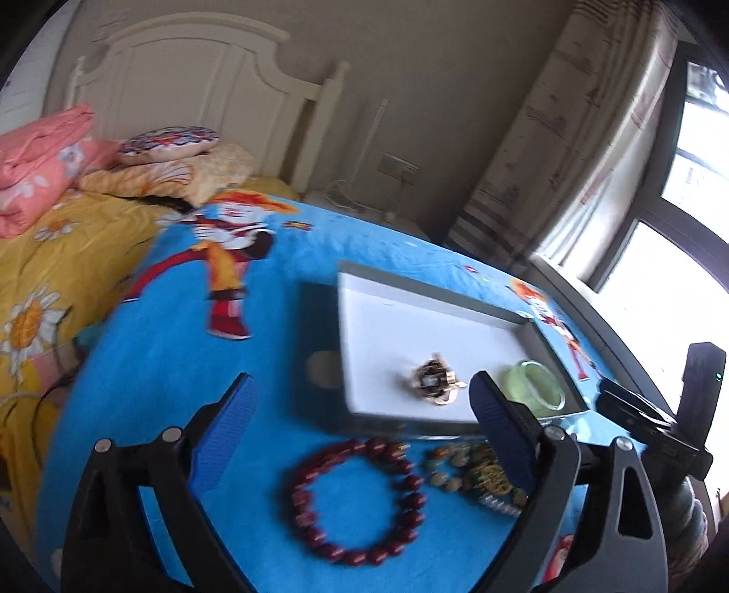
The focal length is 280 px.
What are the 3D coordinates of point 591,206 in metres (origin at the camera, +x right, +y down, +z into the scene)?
(0.787, -0.323, 0.692)

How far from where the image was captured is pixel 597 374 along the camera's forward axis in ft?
1.252

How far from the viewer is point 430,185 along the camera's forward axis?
114.6 centimetres

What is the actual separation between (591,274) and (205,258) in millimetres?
1263

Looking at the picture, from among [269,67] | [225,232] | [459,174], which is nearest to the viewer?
[225,232]

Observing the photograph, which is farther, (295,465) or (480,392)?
(295,465)

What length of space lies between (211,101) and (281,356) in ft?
3.794

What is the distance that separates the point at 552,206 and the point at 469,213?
0.348m

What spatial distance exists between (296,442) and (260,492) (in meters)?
0.040

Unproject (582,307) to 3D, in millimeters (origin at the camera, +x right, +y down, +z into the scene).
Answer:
(567, 17, 563)

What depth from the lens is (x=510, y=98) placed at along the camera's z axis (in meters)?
0.886

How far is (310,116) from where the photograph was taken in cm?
90.2

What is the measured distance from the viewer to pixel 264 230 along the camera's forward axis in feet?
1.097

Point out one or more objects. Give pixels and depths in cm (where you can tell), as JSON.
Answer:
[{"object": "gold brooch", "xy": [435, 381], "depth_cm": 20.1}, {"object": "shallow grey tray", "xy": [411, 285], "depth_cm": 30.6}, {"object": "pink folded quilt", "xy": [41, 169]}, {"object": "dark red bead bracelet", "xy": [358, 500]}, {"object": "green jade bangle", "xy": [538, 388]}, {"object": "gold charm", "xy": [494, 479], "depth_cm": 14.9}]

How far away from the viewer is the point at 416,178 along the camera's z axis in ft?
3.678

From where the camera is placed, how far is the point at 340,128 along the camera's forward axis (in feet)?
3.159

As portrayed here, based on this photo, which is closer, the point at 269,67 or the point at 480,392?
the point at 480,392

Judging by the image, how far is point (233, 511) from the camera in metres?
0.100
